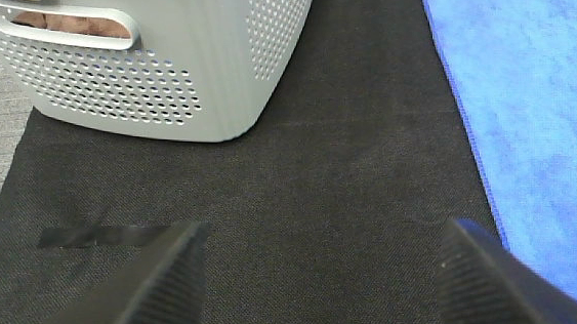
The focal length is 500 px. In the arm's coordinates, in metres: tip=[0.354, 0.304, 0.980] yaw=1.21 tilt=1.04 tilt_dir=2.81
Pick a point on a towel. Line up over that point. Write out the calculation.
Towel: pixel (547, 76)
Going straight down, the gripper lands: below the picture
Offset right in the picture ≈ 0.221 m
Offset up in the picture ≈ 0.300 m
Picture right, in the arm's axes = (cos(yaw), sin(yaw)) = (cos(1.21), sin(1.21)) = (0.353, 0.936)
Picture up, in the arm's axes = (-sin(yaw), cos(yaw)) = (-0.936, 0.353)
Move = offset right × picture right + offset up × picture up = 0.221 × (0.353, 0.936) + 0.300 × (-0.936, 0.353) = (-0.203, 0.313) m
Target = tip + move = (0.354, 0.304) + (-0.203, 0.313) = (0.151, 0.617) m
Distance to move = √((-0.203)² + 0.313²) = 0.373 m
Lined up before moving (within 0.02 m)? 0.373 ≥ 0.02, so no
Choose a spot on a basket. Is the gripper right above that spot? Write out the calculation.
Basket: pixel (179, 34)
Going straight down, the gripper lands: below the picture
Offset right in the picture ≈ -0.101 m
Offset up in the picture ≈ 0.225 m
Picture right, in the arm's axes = (cos(yaw), sin(yaw)) = (cos(1.21), sin(1.21)) = (0.353, 0.936)
Picture up, in the arm's axes = (-sin(yaw), cos(yaw)) = (-0.936, 0.353)
Move = offset right × picture right + offset up × picture up = -0.101 × (0.353, 0.936) + 0.225 × (-0.936, 0.353) = (-0.246, -0.015) m
Target = tip + move = (0.354, 0.304) + (-0.246, -0.015) = (0.108, 0.289) m
Distance to move = √((-0.246)² + (-0.015)²) = 0.246 m
Lined up (within 0.02 m)? 0.246 ≥ 0.02, so no
